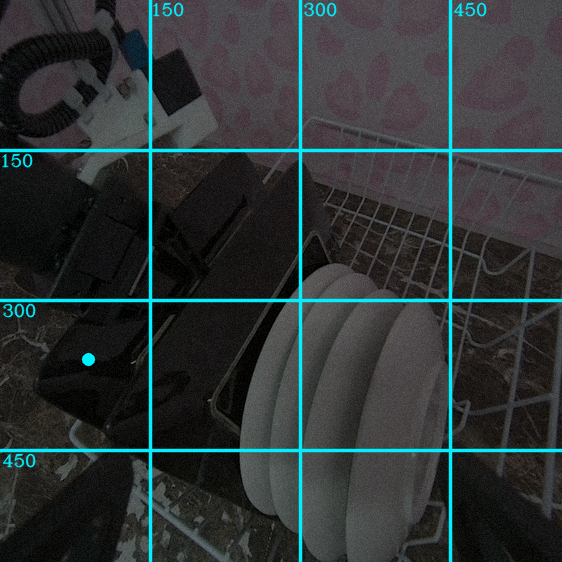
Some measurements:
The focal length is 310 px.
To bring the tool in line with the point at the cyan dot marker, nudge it left.
